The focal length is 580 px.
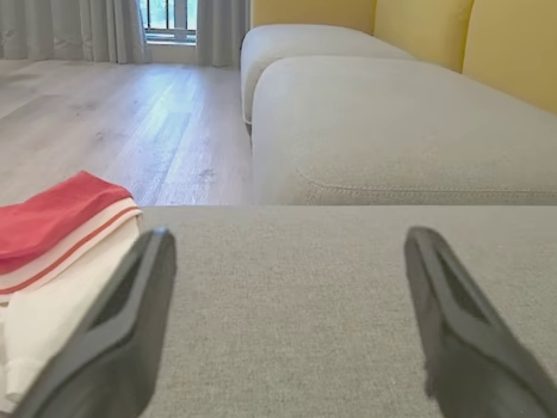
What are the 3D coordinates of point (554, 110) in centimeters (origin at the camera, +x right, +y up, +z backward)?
(57.7, 20.7, -120.5)

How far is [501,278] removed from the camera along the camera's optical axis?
15.12 inches

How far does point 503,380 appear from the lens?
7.3 centimetres

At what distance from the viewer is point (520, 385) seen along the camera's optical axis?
0.236 ft

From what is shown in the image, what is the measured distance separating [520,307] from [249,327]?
0.543 feet

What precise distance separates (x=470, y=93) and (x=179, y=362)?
1.061m

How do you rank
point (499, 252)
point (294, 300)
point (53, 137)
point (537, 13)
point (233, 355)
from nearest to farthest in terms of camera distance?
point (233, 355) < point (294, 300) < point (499, 252) < point (537, 13) < point (53, 137)

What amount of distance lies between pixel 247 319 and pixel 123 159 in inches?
64.44

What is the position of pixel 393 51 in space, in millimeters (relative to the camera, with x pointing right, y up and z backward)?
(391, 538, -1980)

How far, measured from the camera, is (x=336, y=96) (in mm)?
1094

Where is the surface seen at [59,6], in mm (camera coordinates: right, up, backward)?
(-1367, 1263, -3615)

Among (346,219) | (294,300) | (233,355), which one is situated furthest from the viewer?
(346,219)

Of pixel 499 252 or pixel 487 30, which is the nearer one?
pixel 499 252

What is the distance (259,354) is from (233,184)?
1.436 m

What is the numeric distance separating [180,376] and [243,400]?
3.6cm

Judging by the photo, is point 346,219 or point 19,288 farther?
point 346,219

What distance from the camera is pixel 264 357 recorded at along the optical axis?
30.5 centimetres

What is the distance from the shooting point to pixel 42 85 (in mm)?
2959

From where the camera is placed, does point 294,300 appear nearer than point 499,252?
Yes

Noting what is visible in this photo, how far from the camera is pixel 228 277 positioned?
381 mm

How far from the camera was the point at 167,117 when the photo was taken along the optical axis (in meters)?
2.420

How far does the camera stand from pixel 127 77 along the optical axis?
10.756 ft

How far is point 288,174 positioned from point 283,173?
2.0cm
